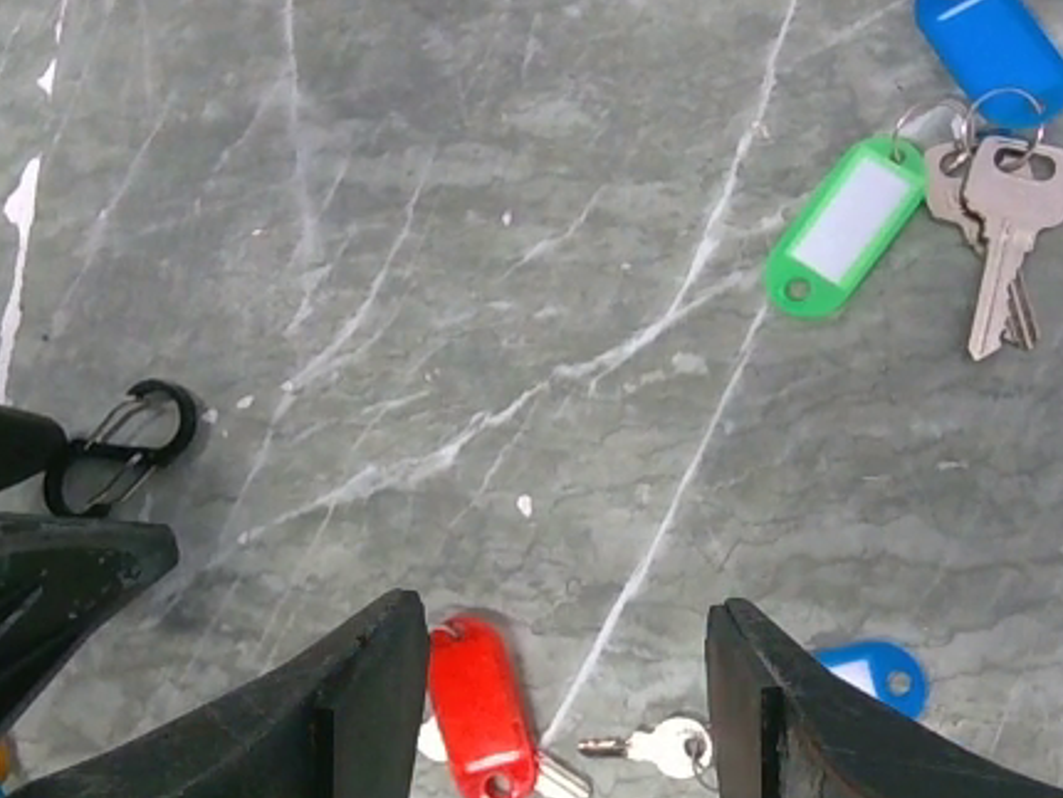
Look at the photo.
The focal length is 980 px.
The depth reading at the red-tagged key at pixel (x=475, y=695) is 24.1 cm.
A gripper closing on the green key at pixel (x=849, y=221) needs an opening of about 2.1 cm.
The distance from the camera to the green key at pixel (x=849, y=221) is 23.4 cm.
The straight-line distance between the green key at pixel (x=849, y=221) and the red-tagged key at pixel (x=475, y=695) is 14.7 cm.
